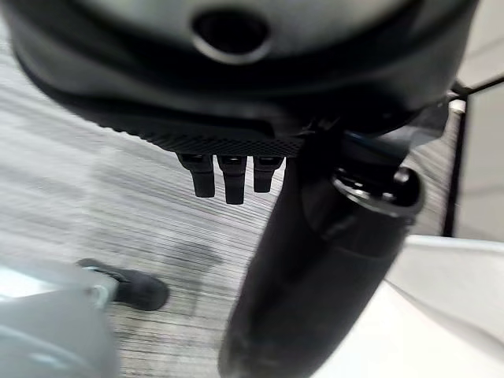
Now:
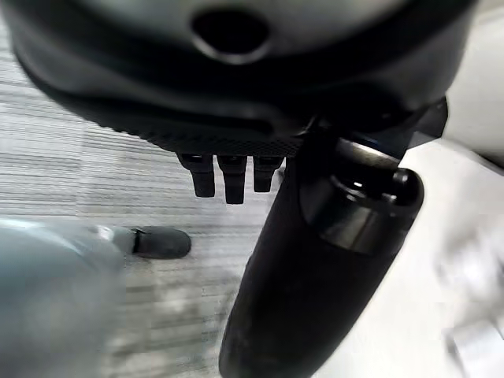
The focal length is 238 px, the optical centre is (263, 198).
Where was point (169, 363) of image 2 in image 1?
out of view
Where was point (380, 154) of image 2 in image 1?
moved
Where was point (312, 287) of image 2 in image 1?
on the gripper
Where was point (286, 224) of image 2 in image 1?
on the gripper
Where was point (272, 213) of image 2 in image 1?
on the gripper
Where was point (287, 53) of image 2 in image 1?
on the gripper
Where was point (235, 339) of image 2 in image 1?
on the gripper
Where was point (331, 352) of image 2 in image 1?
on the gripper
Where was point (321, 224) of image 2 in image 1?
on the gripper
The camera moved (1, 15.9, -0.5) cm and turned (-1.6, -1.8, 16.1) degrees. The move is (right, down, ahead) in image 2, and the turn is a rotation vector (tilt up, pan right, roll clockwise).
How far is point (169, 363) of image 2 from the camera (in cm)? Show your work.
In image 1: out of view, so can't triangulate
Depth ≈ 53.7 cm
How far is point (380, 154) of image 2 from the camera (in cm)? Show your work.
In image 1: it moved, so can't triangulate
Depth ≈ 6.8 cm
